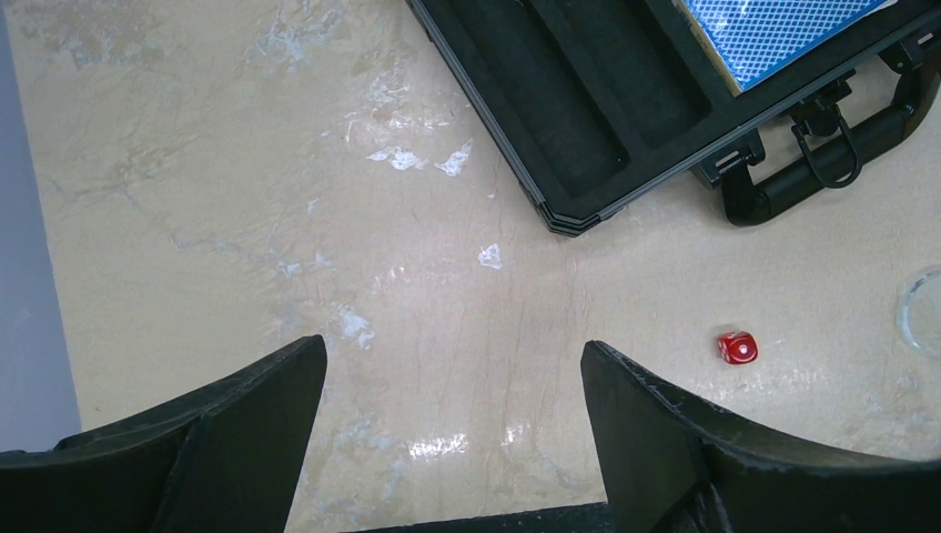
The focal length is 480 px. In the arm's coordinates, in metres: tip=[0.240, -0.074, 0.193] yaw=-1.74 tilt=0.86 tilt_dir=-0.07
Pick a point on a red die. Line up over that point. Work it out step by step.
Red die: at (736, 341)
Going straight down, the gripper lands at: (497, 307)
Gap right in the image ≈ 0.153 m
Gap up in the image ≈ -0.018 m
Image right, in the arm's axes = (cos(yaw), sin(yaw)) = (cos(-1.74), sin(-1.74)) = (-0.168, -0.986)
Image up, in the arm's axes = (-sin(yaw), cos(yaw)) = (0.986, -0.168)
Move = gap right × image right + gap up × image up = 0.153 × (-0.168, -0.986) + (-0.018) × (0.986, -0.168) = (-0.043, -0.148) m
Target = tip + move = (0.240, -0.074) + (-0.043, -0.148) = (0.197, -0.222) m
Distance to move = √((-0.043)² + (-0.148)²) = 0.154 m
Lined up to begin with (within 0.02 m)? 0.154 ≥ 0.02, so no
